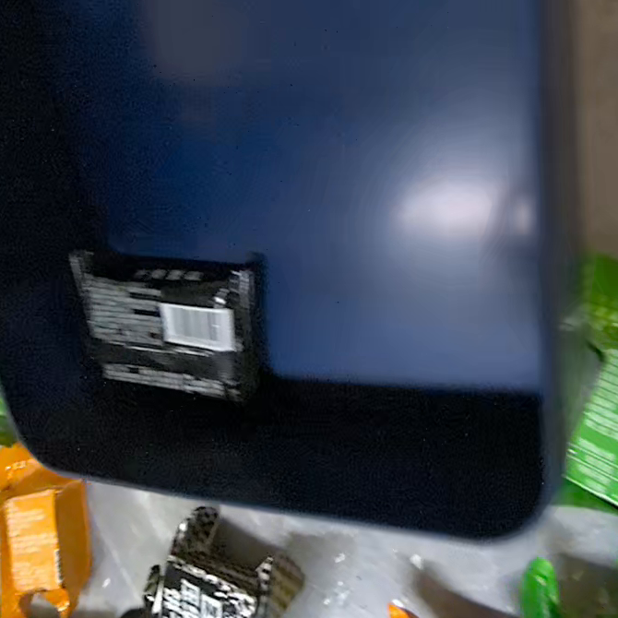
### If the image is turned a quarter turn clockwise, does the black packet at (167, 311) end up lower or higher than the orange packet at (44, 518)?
Lower

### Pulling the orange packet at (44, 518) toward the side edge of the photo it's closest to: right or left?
Left

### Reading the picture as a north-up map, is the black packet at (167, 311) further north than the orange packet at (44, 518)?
Yes

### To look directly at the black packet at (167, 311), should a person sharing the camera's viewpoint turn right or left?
Left

